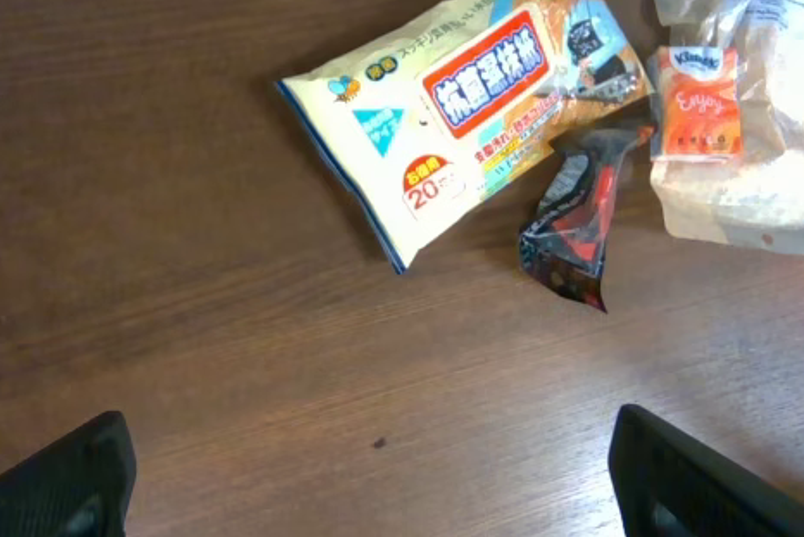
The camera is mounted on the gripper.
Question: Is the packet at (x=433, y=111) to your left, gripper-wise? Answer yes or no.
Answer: no

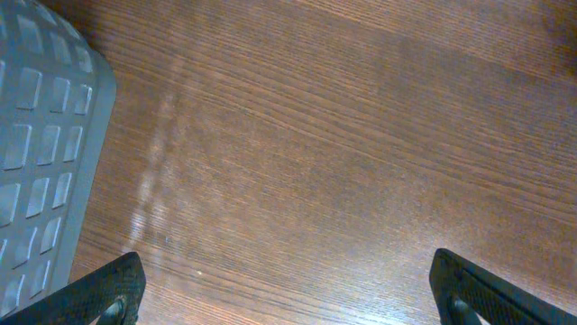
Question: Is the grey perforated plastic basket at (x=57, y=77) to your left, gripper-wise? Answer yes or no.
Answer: yes

